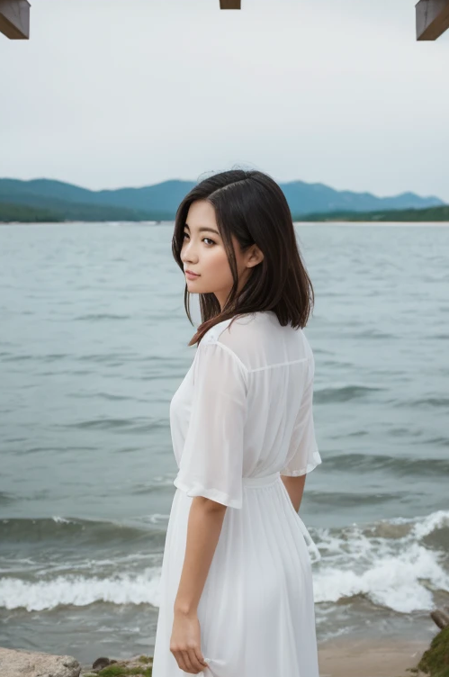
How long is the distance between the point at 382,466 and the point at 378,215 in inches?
1339

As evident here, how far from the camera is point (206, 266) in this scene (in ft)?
5.72

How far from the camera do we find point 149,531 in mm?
7630

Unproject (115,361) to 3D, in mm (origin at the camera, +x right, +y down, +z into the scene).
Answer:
(-2347, 495, 17589)

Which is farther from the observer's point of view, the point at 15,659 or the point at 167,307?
the point at 167,307

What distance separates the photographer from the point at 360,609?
552cm

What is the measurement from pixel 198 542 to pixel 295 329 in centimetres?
52

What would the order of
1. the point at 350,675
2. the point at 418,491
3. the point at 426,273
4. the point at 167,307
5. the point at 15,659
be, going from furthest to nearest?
1. the point at 426,273
2. the point at 167,307
3. the point at 418,491
4. the point at 350,675
5. the point at 15,659

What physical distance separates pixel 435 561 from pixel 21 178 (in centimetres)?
3415

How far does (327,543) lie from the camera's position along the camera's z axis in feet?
23.5

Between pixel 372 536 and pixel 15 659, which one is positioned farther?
pixel 372 536

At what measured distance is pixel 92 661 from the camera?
4.83m

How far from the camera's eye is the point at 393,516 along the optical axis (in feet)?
26.2

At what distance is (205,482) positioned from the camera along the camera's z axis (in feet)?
5.21

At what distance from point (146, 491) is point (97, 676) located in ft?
17.2

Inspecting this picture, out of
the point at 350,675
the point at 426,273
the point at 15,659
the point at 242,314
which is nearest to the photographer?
the point at 242,314

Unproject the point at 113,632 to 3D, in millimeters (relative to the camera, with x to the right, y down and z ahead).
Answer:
(-723, 1919, 5294)

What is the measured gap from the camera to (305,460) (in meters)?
2.06

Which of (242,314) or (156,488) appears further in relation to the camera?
(156,488)

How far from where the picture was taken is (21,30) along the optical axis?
11.6ft

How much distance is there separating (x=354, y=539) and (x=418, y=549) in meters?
0.63

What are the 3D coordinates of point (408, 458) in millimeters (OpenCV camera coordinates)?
(2279, 1494, 10222)

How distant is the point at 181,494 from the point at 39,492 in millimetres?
7467
